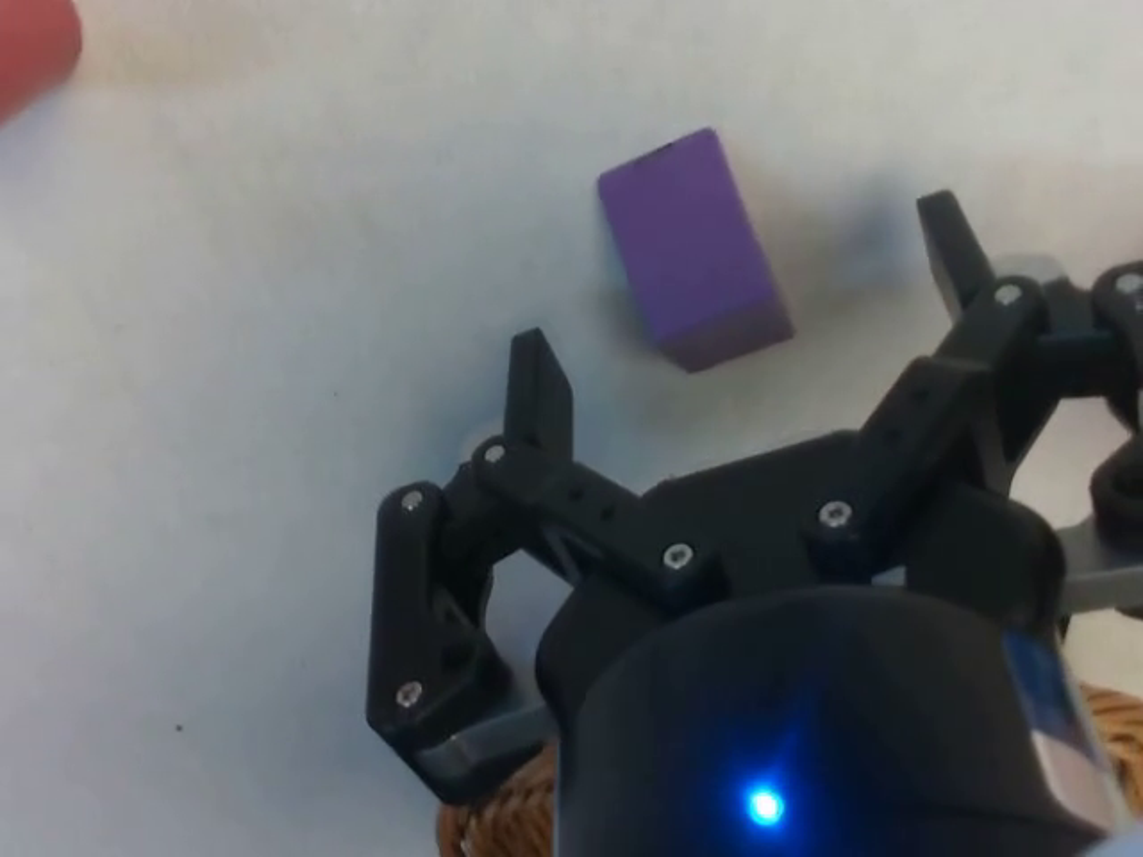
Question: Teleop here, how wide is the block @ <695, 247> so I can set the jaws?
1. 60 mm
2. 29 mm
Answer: 2. 29 mm

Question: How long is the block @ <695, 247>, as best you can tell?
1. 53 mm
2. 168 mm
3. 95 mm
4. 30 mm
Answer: 1. 53 mm

